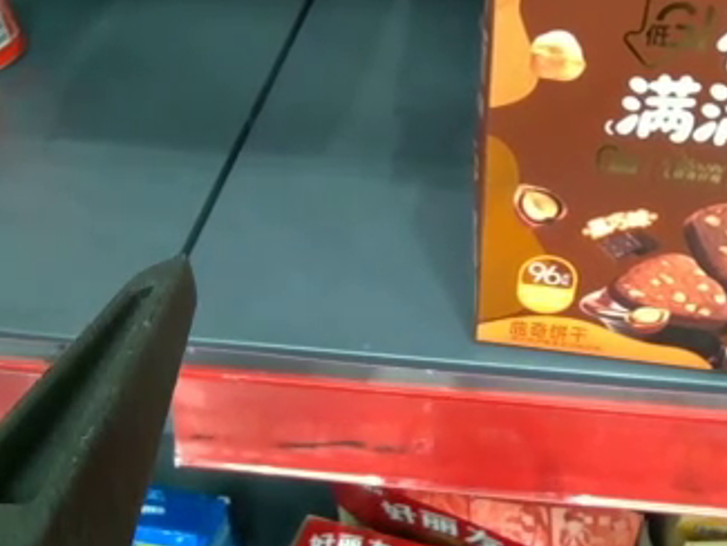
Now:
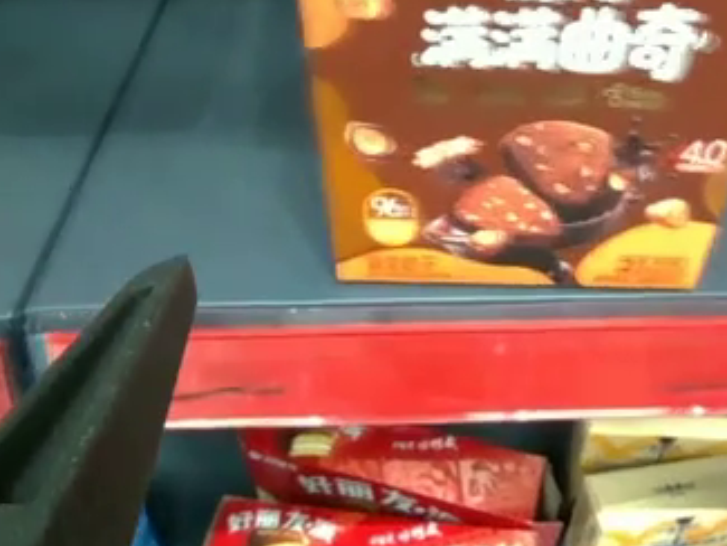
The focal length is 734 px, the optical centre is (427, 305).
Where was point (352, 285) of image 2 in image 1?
[490, 347]
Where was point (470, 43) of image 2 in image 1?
[675, 115]
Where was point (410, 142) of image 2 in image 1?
[583, 211]
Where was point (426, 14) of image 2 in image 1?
[631, 81]
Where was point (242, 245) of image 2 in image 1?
[374, 288]
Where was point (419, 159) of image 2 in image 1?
[590, 229]
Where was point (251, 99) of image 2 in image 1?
[388, 127]
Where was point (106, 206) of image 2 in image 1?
[237, 232]
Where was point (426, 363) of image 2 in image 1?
[562, 440]
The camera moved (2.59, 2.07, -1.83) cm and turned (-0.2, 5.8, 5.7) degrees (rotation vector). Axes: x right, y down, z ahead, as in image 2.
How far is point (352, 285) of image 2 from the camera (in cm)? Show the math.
Match in image 1: (490, 347)
Lens distortion: small
Corrected for the turn = (490, 347) rotated by (0.2, -5.8, -5.7) degrees = (419, 342)
Disparity in x = 419 − 352 = 67 px
Pixels from centre = 419 − 427 = -8 px
Depth = (focal length × move right − pixels from centre × move ahead) / disparity = (734 × 2.59 − (-8) × (-1.83)) / 67 = (1901.06 − 14.64) / 67 = 1886.42 / 67 = 28.2 cm
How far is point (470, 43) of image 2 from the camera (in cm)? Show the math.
Match in image 1: (675, 115)
Lens distortion: small
Corrected for the turn = (675, 115) rotated by (0.2, -5.8, -5.7) degrees = (576, 98)
Disparity in x = 576 − 470 = 106 px
Pixels from centre = 576 − 427 = 149 px
Depth = (focal length × move right − pixels from centre × move ahead) / disparity = (734 × 2.59 − 149 × (-1.83)) / 106 = (1901.06 − (-272.67)) / 106 = 2173.73 / 106 = 20.5 cm
